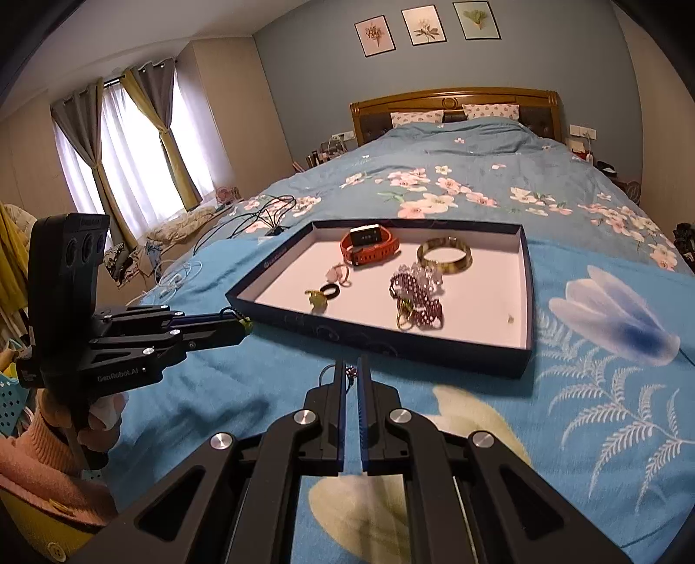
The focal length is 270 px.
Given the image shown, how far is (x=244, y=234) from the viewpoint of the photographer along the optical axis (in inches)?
33.24

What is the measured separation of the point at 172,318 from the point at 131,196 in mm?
2535

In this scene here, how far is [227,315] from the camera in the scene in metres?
0.18

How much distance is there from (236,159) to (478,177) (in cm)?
231.3

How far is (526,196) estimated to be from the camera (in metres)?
0.62

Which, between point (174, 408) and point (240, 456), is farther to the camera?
point (174, 408)

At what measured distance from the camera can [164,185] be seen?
6.341 ft

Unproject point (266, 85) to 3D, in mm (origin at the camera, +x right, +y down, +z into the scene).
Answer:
(-912, -2397, 2138)

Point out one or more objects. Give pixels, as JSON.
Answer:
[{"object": "thin metal ring", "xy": [326, 374]}]

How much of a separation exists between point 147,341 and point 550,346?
0.28 meters

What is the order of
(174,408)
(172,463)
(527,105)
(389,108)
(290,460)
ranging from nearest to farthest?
(290,460)
(172,463)
(174,408)
(527,105)
(389,108)

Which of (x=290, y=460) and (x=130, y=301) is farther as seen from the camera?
(x=130, y=301)

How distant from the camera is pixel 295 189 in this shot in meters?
1.17

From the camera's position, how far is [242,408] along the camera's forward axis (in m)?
0.19

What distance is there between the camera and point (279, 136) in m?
2.51

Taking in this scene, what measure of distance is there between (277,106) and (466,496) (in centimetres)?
330.0

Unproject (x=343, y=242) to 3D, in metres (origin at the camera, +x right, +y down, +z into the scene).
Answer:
(-0.007, -0.075, 0.335)

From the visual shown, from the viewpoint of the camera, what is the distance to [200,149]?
6.968 feet
